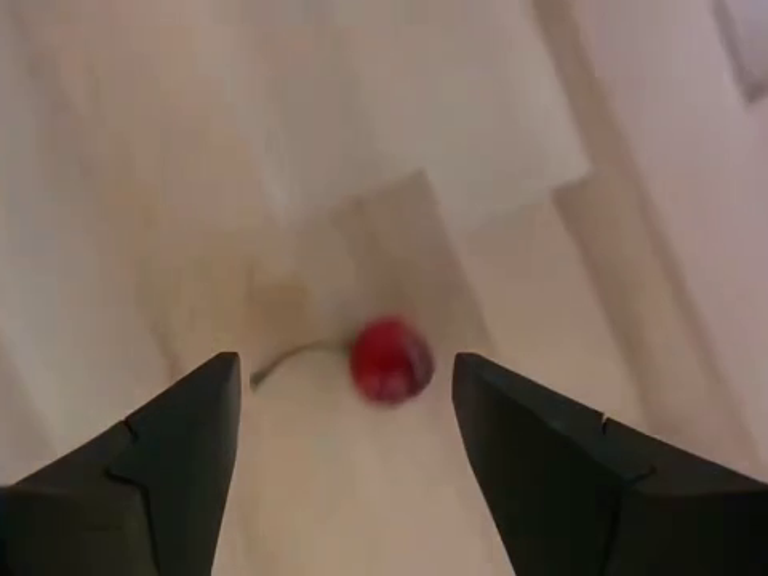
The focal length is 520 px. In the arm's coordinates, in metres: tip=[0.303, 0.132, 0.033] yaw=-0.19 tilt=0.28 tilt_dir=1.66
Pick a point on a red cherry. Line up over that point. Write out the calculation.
Red cherry: pixel (392, 360)
Going straight down, the gripper lands at: (360, 345)
Error right in the image ≈ 0.008 m
Error up in the image ≈ -0.004 m
Image right, in the arm's axes = (cos(yaw), sin(yaw)) = (cos(-0.19), sin(-0.19)) = (0.982, -0.189)
Image up, in the arm's axes = (-sin(yaw), cos(yaw)) = (0.189, 0.982)
Move = error right × image right + error up × image up = 0.008 × (0.982, -0.189) + (-0.004) × (0.189, 0.982) = (0.007, -0.005) m
Goal = tip + move = (0.303, 0.132) + (0.007, -0.005) = (0.310, 0.127) m
Length of the move = √(0.007² + (-0.005)²) = 0.009 m
Lined up before the move (within 0.02 m)? 0.009 < 0.02, so yes
